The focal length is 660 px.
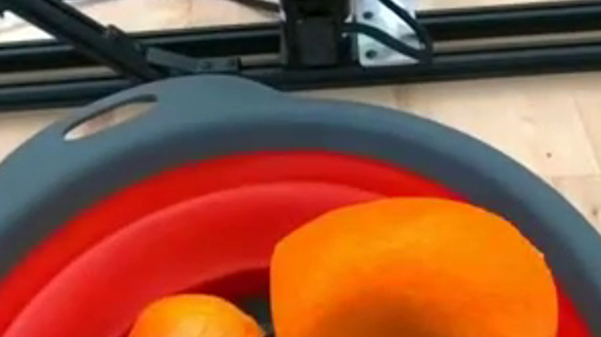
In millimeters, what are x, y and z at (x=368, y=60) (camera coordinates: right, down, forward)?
(57, -89, 559)

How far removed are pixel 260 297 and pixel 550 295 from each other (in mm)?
157

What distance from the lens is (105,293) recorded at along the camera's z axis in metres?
0.22

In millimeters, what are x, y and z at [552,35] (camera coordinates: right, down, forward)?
(224, -117, 589)

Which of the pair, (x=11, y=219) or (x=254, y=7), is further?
(x=254, y=7)

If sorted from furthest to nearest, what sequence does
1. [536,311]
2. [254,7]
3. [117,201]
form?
[254,7] > [117,201] > [536,311]

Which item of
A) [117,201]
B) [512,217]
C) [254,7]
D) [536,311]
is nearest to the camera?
[536,311]

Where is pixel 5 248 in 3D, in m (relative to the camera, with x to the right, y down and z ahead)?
(-0.090, 0.025, 0.203)

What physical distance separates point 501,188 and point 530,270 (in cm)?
11.3

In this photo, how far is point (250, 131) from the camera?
221 millimetres

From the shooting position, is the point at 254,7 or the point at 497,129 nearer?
the point at 497,129

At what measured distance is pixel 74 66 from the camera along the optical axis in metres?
0.60

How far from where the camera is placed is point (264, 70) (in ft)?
1.86

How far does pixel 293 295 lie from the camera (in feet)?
0.27

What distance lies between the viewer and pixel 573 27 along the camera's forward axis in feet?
1.93

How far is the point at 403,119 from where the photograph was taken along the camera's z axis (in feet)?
0.70

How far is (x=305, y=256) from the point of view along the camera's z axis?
0.09 metres

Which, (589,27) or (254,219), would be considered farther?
(589,27)

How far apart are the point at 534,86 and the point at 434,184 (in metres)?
0.38

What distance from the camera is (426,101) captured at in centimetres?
55.0

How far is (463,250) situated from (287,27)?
1.557 feet

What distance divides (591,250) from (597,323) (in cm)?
1.9
